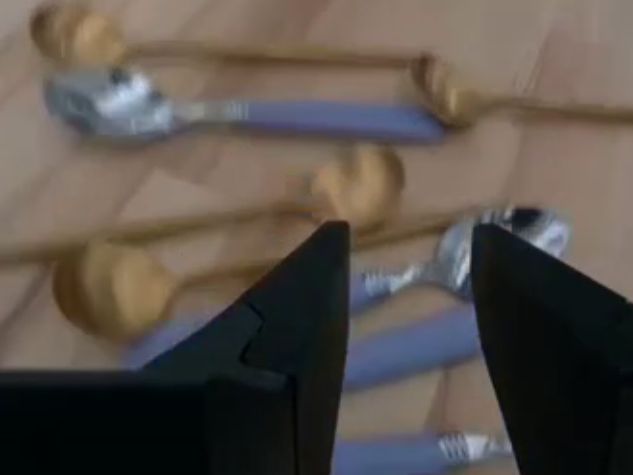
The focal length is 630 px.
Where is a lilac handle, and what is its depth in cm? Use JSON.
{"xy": [368, 122], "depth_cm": 27.4}
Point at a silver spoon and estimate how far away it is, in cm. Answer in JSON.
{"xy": [108, 100], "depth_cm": 24.9}
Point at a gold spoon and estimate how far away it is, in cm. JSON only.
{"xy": [351, 189], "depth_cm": 24.7}
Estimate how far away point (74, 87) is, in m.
0.247
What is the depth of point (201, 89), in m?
0.279
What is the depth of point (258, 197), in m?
0.253
